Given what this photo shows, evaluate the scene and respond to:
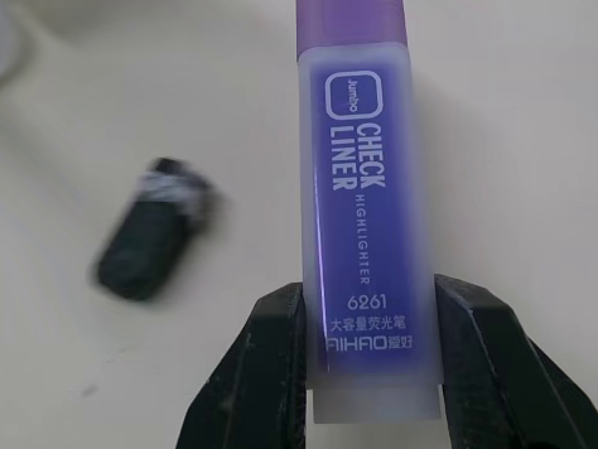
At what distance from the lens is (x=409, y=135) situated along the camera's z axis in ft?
0.324

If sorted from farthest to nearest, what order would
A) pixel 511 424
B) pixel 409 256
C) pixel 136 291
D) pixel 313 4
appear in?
pixel 136 291 > pixel 313 4 > pixel 409 256 > pixel 511 424

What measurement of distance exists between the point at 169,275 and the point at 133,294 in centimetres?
1.5

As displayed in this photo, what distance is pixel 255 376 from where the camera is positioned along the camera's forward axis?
2.66 inches

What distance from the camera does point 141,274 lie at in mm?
138

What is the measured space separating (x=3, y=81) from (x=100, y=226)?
0.229 feet

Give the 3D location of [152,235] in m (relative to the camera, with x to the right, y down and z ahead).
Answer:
(-0.041, 0.003, 0.140)

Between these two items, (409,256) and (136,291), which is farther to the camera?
(136,291)

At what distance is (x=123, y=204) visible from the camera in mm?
161

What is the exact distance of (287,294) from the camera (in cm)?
9.0

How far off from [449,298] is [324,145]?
3.8cm

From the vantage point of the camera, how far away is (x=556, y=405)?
2.35 inches

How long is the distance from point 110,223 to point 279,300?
92mm

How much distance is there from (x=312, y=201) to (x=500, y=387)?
0.160ft

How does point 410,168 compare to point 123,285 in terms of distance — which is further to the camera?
point 123,285

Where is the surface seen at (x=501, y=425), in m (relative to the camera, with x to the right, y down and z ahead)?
(0.026, 0.025, 0.060)

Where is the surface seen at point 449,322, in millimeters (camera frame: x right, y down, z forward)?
(26, 17, 83)

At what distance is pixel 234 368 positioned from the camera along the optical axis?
69mm

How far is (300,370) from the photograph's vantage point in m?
0.080

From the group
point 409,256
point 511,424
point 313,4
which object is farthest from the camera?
point 313,4

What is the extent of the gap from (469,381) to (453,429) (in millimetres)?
14

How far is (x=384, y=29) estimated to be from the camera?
0.352 ft

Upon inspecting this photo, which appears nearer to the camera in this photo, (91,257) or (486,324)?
(486,324)
